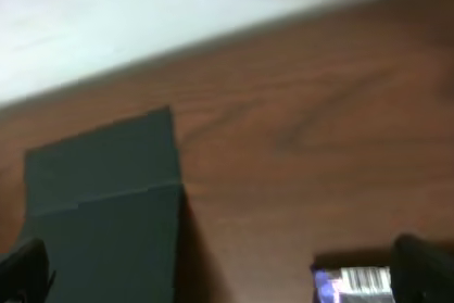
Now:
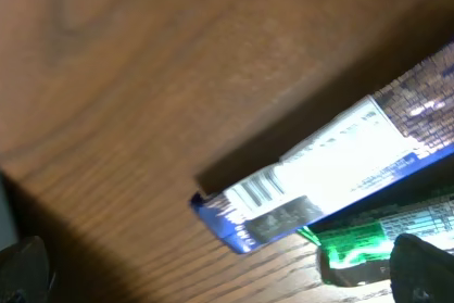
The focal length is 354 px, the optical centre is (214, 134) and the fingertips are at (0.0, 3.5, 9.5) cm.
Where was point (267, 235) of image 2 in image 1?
out of view
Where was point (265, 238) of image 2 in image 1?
out of view
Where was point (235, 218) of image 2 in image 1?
[337, 288]
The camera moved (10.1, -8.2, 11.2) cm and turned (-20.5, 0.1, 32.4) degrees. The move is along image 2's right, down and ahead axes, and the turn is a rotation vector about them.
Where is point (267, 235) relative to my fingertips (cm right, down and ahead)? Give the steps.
In image 1: out of view, so can't triangulate
Depth by eye ≈ 15.6 cm
Right of the camera = (x − centre x) × depth ÷ focal length = (267 − 214) × 15.6 ÷ 354 = 2.3 cm
Down from the camera = (y − centre y) × depth ÷ focal length = (235 − 134) × 15.6 ÷ 354 = 4.5 cm
From the fingertips = (right, down, depth) − fingertips = (2.3, 4.5, 15.6) − (0.0, 3.5, 9.5) = (2.3, 1.0, 6.1) cm
Between the fingers? no
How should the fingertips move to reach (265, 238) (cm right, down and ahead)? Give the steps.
In image 1: out of view, so can't triangulate
Depth by eye ≈ 15.7 cm
Right of the camera = (x − centre x) × depth ÷ focal length = (265 − 214) × 15.7 ÷ 354 = 2.3 cm
Down from the camera = (y − centre y) × depth ÷ focal length = (238 − 134) × 15.7 ÷ 354 = 4.6 cm
From the fingertips = (right, down, depth) − fingertips = (2.3, 4.6, 15.7) − (0.0, 3.5, 9.5) = (2.3, 1.1, 6.2) cm
Between the fingers? no
